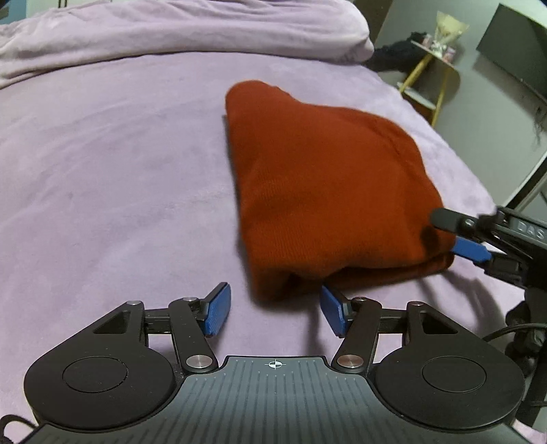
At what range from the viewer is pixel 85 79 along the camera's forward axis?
325 mm

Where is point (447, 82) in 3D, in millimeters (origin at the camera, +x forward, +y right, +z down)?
(1479, 1410, -1175)

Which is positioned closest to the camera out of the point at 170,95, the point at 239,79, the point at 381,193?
the point at 381,193

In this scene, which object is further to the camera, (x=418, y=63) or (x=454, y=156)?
(x=418, y=63)

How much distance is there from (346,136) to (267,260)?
12.7cm

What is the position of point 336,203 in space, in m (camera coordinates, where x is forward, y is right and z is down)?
(0.163, 0.040, -0.015)

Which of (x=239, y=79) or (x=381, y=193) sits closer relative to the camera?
(x=381, y=193)

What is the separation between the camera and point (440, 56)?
1.233 metres

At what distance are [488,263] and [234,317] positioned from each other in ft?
0.765

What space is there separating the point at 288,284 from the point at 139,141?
224mm

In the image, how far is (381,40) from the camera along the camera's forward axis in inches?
83.17

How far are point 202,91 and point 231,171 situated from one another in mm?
197

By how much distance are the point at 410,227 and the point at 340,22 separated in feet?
2.358

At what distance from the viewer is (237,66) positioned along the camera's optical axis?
44.2 centimetres

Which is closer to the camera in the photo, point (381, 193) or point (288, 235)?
point (288, 235)

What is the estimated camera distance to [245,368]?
6.1 centimetres

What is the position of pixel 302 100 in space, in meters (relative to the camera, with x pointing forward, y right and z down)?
(0.391, 0.047, -0.212)

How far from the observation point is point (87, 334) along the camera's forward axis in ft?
0.201

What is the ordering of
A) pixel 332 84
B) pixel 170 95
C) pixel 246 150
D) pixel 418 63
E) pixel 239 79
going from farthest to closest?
pixel 418 63, pixel 332 84, pixel 239 79, pixel 170 95, pixel 246 150

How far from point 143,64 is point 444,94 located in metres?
2.158

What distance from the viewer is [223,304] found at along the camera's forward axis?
0.407ft

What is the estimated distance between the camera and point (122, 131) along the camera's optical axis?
252 mm

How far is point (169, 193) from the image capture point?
21.2 cm
